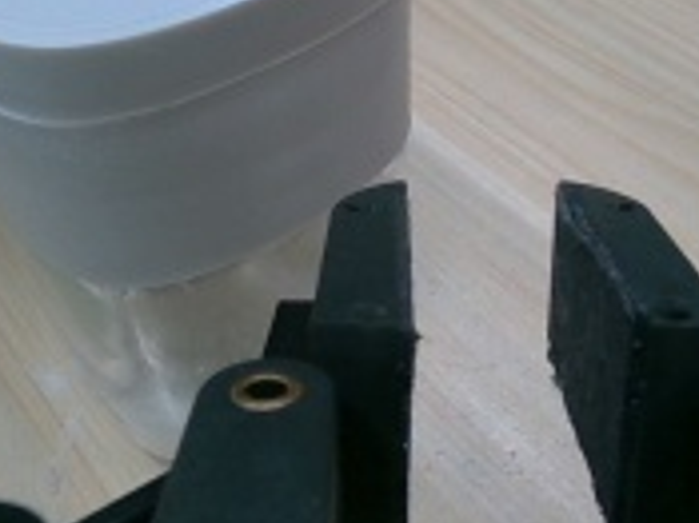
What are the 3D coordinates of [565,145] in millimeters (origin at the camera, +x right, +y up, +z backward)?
(64, 34, -252)

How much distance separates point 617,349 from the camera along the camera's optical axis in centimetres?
8.0

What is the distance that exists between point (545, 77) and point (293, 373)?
0.719 feet

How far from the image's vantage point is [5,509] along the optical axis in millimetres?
65

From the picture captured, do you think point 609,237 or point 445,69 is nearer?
point 609,237

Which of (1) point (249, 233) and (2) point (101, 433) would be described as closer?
(1) point (249, 233)

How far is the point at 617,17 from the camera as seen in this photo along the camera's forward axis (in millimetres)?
291

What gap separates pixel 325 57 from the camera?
140mm

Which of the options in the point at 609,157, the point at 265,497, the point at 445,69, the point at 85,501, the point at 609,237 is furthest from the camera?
the point at 445,69

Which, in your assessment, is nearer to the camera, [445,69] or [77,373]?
[77,373]

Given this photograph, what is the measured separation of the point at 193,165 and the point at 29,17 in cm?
3.3

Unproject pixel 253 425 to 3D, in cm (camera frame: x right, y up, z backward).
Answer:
(-0.7, -1.2, -6.8)

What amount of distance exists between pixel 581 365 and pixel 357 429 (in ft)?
0.094

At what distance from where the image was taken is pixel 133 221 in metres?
0.149

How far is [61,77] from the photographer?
0.409ft

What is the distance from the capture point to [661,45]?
0.281m

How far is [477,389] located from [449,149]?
0.262 feet

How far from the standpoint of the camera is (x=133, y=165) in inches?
5.49

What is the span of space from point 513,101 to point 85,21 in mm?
167

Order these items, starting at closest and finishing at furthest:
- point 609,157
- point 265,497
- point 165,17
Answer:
point 265,497 → point 165,17 → point 609,157

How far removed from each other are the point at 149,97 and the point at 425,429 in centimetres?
10.3

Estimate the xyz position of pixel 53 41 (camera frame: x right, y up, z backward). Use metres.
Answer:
(-0.041, 0.030, -0.121)

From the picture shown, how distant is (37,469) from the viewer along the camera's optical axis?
0.194m
